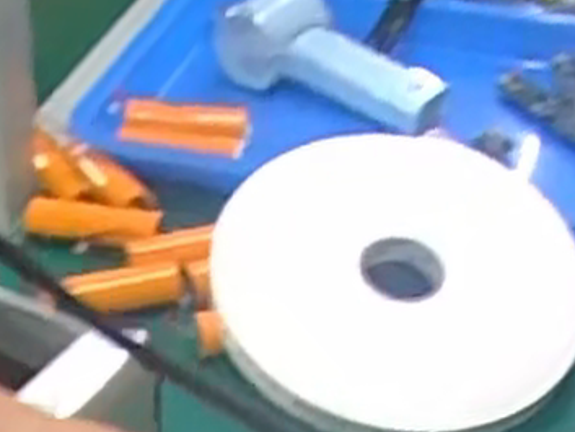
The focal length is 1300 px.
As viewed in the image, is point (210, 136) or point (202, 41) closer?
point (210, 136)

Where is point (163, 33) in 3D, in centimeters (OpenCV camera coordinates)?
(-8.1, -11.9, 85.2)

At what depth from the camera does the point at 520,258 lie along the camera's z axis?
644 mm

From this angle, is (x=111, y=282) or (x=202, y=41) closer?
(x=111, y=282)

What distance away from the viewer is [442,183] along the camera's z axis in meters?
0.66

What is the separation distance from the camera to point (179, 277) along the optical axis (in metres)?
0.66

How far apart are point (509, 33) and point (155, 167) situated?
313 mm

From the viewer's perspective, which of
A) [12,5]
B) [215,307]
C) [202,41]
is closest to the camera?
[215,307]

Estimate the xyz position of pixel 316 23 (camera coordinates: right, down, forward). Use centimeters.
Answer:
(1.9, -12.5, 85.0)

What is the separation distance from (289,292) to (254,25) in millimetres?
264

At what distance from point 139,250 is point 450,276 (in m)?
0.17

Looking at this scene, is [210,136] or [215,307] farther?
[210,136]

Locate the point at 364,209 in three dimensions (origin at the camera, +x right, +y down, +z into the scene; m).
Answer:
(0.038, -0.003, 0.646)

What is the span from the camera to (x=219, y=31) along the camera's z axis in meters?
0.84

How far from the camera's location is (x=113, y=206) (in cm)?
70.4

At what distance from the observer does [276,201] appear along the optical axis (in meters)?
0.65

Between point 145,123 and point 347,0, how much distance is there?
212 millimetres

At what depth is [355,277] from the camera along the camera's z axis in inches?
25.11

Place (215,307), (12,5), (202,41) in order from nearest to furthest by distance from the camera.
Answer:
(215,307)
(12,5)
(202,41)

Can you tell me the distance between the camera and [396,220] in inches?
25.54

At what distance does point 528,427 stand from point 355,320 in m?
0.10

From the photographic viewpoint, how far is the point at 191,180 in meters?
0.73

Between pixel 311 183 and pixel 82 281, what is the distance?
124 mm
